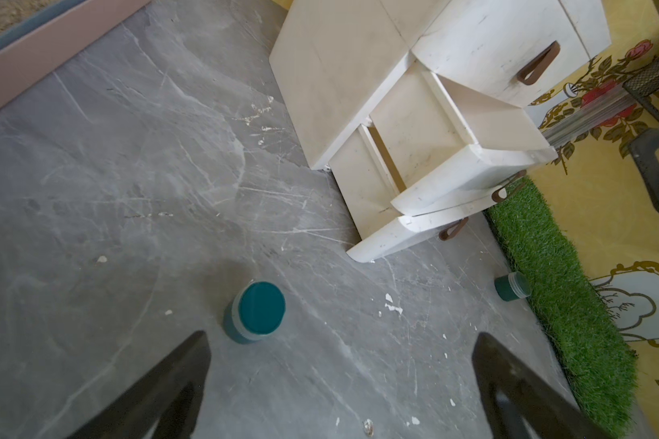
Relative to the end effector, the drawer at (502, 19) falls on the right.
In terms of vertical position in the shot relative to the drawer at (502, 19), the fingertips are further down.
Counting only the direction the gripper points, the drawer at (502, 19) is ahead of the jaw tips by 15.3 centimeters.
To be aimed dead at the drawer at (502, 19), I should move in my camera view up.
